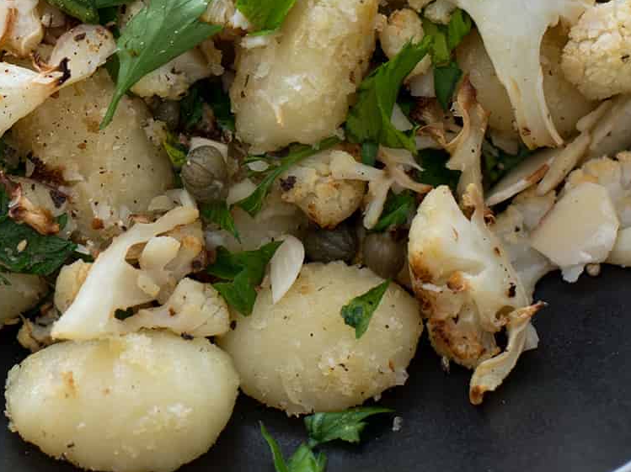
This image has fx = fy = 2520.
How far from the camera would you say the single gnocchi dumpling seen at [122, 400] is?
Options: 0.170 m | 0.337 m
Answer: 0.337 m
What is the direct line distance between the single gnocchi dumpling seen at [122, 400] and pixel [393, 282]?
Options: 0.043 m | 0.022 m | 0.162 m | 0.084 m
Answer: 0.043 m
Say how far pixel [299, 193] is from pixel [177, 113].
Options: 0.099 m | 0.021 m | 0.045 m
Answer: 0.021 m
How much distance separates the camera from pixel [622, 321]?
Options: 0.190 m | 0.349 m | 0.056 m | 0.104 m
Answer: 0.349 m
